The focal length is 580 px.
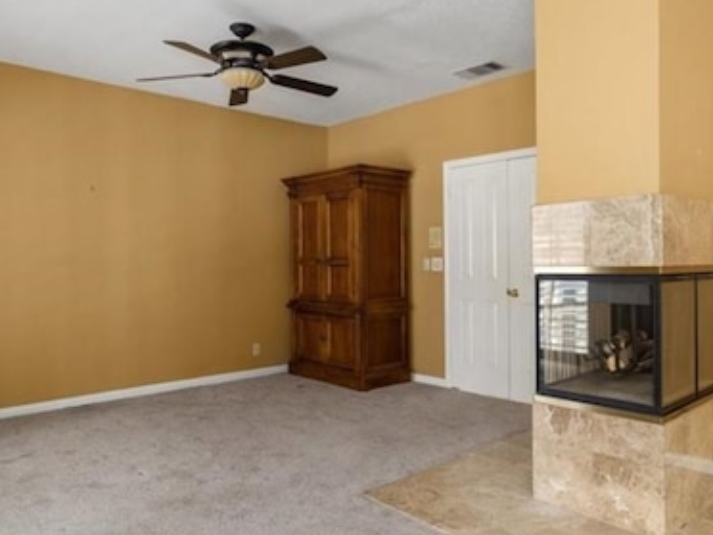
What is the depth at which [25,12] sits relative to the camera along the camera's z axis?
368 cm

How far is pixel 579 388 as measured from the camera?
2.78 m

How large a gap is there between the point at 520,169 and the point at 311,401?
2674 mm

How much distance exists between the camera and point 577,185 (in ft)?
9.22

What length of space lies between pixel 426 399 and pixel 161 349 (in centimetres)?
249

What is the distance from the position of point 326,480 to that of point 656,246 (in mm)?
2053

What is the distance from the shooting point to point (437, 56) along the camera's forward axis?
14.9 ft

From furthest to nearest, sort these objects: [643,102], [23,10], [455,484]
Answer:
[23,10] > [455,484] > [643,102]

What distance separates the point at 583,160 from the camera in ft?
9.17

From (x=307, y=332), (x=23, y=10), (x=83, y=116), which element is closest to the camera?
(x=23, y=10)

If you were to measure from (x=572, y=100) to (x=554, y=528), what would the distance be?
2.01 meters

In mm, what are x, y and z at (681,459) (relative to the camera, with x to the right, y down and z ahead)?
(1452, 858, 2575)

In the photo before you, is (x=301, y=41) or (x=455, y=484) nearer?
(x=455, y=484)

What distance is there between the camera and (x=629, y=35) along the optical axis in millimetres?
2636

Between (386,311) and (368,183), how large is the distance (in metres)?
1.25

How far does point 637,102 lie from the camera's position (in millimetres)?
2607

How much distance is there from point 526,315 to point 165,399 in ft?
10.6

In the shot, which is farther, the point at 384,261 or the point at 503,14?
the point at 384,261

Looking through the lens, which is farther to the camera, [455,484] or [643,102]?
[455,484]

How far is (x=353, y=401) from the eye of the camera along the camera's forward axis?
16.3ft

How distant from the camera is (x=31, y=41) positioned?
4.15m

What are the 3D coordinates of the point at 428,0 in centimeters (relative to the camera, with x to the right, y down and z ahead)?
(44, -164, 359)

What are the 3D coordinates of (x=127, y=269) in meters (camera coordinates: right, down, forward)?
(-2.07, 0.02, 5.20)
